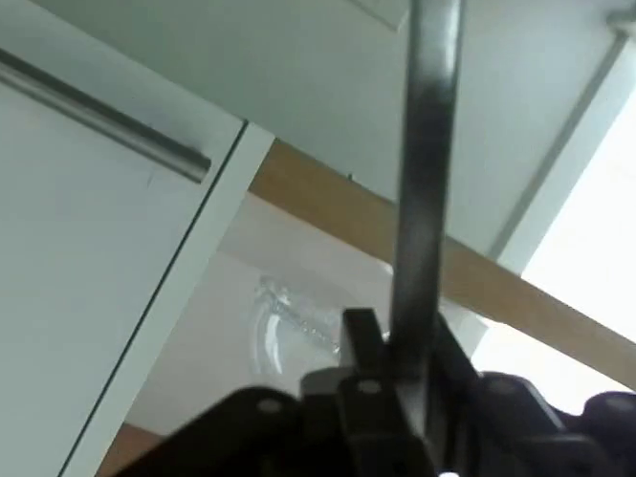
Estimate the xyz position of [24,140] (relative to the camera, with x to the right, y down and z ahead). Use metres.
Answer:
(-0.163, -0.054, 0.378)

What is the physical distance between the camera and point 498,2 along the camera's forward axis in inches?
32.19

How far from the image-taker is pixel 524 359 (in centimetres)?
54.5

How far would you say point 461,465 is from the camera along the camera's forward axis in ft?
0.423

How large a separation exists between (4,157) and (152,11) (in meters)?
0.362

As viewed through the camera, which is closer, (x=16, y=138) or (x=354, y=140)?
(x=16, y=138)

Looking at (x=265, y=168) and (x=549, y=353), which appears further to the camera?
(x=549, y=353)

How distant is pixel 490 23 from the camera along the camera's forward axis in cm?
82.1

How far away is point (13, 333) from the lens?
0.402m

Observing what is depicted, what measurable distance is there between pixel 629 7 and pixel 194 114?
67.5 centimetres

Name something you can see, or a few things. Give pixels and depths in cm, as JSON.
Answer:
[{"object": "handle", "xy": [431, 107], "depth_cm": 12.9}]

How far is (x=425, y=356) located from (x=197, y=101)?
298 millimetres

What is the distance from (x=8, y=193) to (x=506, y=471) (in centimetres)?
34.9

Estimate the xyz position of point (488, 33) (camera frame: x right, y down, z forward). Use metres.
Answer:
(0.191, -0.232, 0.824)

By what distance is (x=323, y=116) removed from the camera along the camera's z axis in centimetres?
78.0

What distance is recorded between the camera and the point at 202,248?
43.2 cm

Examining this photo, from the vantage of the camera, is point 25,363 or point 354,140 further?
point 354,140

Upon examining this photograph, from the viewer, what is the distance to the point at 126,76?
0.388m
